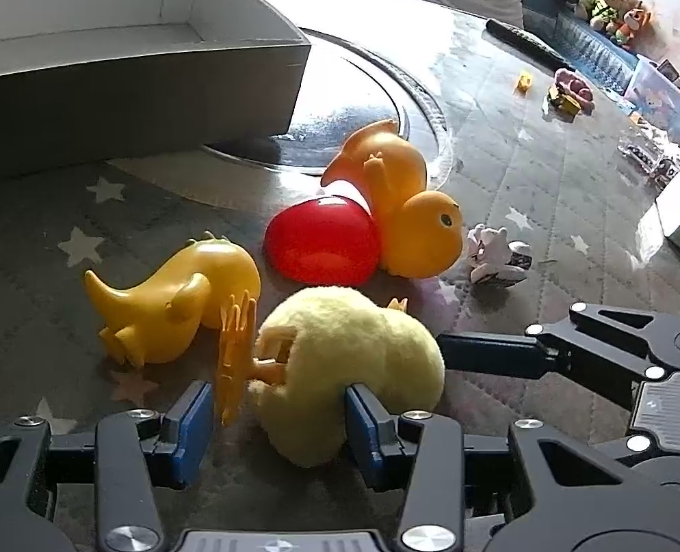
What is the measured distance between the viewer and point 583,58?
2.004 metres

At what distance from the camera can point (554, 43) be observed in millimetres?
2135

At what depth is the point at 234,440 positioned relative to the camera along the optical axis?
0.599ft

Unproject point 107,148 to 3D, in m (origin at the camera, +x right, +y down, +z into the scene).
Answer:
(-0.125, -0.070, 0.250)

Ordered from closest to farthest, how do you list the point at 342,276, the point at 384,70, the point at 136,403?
the point at 136,403 < the point at 342,276 < the point at 384,70

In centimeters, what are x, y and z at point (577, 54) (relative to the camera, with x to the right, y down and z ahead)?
(113.9, -101.7, 203.2)

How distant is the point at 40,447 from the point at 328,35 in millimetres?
493

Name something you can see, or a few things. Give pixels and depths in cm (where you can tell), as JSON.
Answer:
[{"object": "open grey cardboard box", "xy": [57, 110], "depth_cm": 21.1}, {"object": "round glass turntable", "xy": [358, 110]}, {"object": "yellow plastic duck", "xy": [175, 298], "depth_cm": 18.2}, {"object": "fluffy yellow plush chick", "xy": [344, 370], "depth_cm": 15.1}, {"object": "orange rubber duck", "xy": [407, 207], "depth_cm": 24.6}, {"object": "red ball", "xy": [323, 247], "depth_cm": 24.3}]

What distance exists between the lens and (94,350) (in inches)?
7.31

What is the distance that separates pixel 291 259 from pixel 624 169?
0.456m

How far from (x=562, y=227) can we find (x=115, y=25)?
15.55 inches

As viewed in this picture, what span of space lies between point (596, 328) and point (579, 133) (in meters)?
0.409

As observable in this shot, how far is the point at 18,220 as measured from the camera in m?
0.212

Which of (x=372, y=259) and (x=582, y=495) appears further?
(x=372, y=259)

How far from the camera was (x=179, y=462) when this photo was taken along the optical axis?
0.094m

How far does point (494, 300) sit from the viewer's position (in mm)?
283

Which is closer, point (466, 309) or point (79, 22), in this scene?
point (466, 309)

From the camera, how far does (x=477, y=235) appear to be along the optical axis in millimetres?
281
